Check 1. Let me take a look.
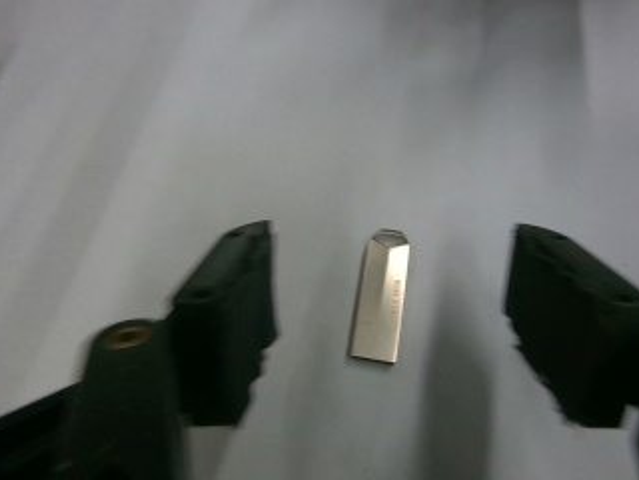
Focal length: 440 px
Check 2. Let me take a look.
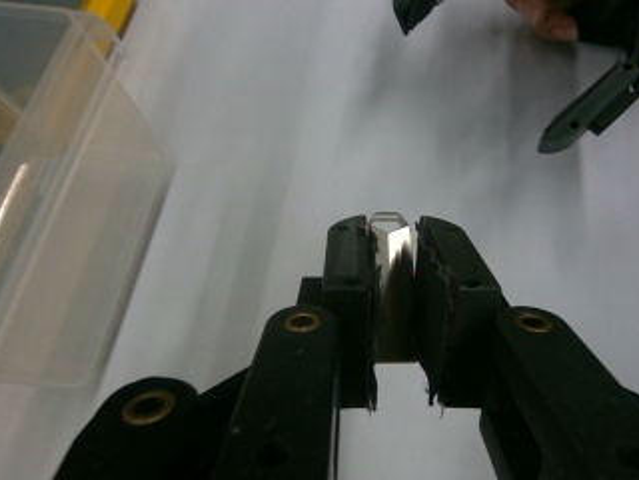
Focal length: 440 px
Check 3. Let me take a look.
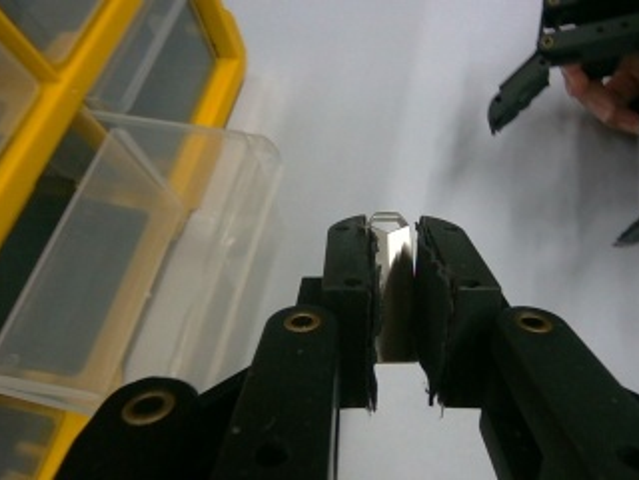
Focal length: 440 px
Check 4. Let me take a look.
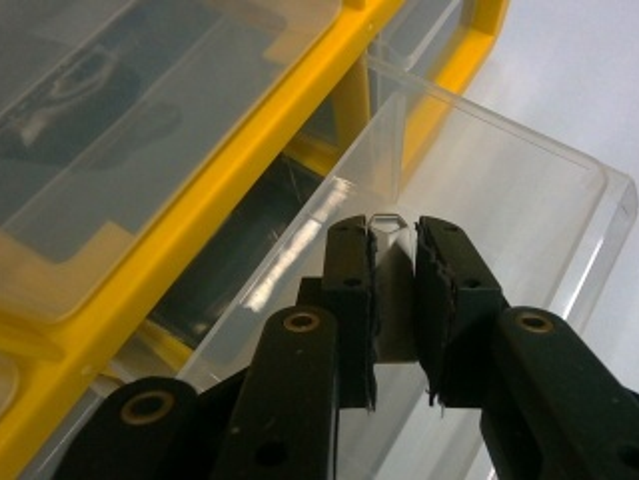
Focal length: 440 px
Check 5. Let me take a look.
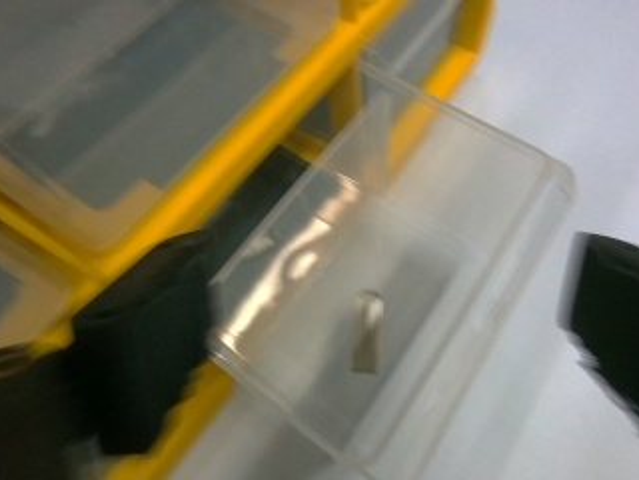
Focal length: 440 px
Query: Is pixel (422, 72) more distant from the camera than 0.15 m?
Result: Yep.
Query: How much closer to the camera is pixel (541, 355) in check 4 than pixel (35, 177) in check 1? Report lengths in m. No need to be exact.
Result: 0.09
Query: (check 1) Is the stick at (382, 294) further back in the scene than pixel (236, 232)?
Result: Yep.
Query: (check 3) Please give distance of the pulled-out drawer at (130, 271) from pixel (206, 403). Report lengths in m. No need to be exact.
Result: 0.19
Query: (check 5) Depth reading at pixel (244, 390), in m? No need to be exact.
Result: 0.22
